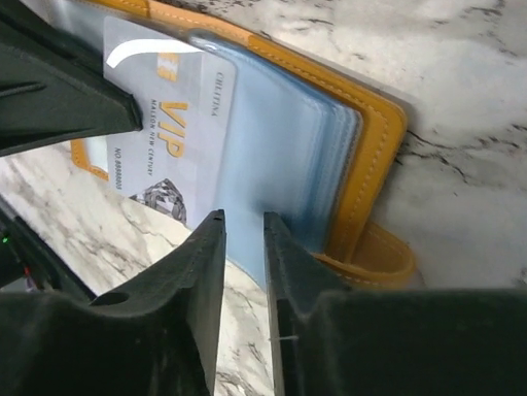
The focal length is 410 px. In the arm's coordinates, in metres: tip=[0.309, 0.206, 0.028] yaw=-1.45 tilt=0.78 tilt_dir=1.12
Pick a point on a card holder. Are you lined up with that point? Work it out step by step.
Card holder: at (361, 252)
Where the gripper would land if it went straight down: (253, 215)
Gap right in the image ≈ 0.042 m
Gap up in the image ≈ 0.000 m
Image right, in the arm's axes = (cos(yaw), sin(yaw)) = (cos(-1.45), sin(-1.45)) = (0.121, -0.993)
Image up, in the arm's axes = (-sin(yaw), cos(yaw)) = (0.993, 0.121)
Move = gap right × image right + gap up × image up = 0.042 × (0.121, -0.993) + 0.000 × (0.993, 0.121) = (0.005, -0.042) m
Target = tip + move = (0.309, 0.206) + (0.005, -0.042) = (0.314, 0.164) m
Length of the move = √(0.005² + (-0.042)²) = 0.042 m
Lined up (within 0.02 m)? 0.042 ≥ 0.02, so no
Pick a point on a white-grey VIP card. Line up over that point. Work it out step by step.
White-grey VIP card: at (165, 165)
Where the gripper would land if it went straight down: (253, 215)
Gap right in the image ≈ -0.046 m
Gap up in the image ≈ 0.008 m
Image right, in the arm's axes = (cos(yaw), sin(yaw)) = (cos(-1.45), sin(-1.45)) = (0.121, -0.993)
Image up, in the arm's axes = (-sin(yaw), cos(yaw)) = (0.993, 0.121)
Move = gap right × image right + gap up × image up = -0.046 × (0.121, -0.993) + 0.008 × (0.993, 0.121) = (0.002, 0.047) m
Target = tip + move = (0.309, 0.206) + (0.002, 0.047) = (0.311, 0.253) m
Length of the move = √(0.002² + 0.047²) = 0.047 m
Lined up before the move (within 0.02 m)? 0.047 ≥ 0.02, so no
